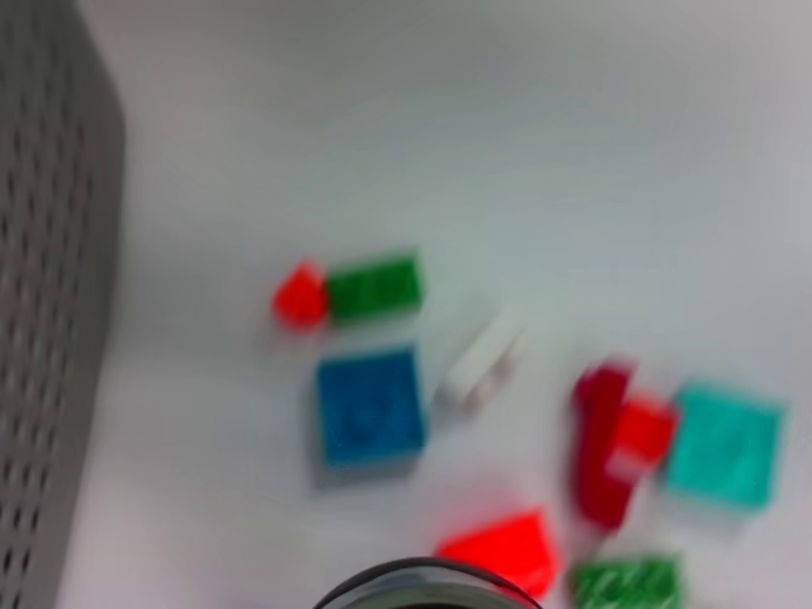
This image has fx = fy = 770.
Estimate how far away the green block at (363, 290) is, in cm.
26.2
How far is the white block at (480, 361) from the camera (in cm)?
26.2
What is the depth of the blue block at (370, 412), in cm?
25.2
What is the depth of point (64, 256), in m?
0.217
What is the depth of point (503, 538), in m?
0.236
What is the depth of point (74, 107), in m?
0.221
